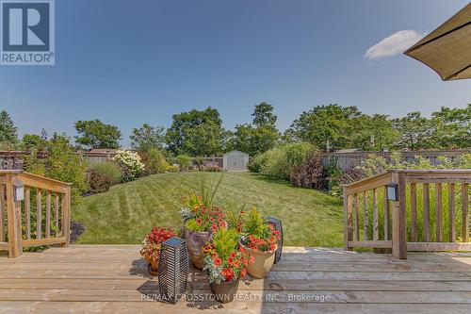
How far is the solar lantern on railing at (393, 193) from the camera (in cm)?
242.8
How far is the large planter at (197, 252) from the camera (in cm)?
216.4
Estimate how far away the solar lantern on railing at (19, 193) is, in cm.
251.2
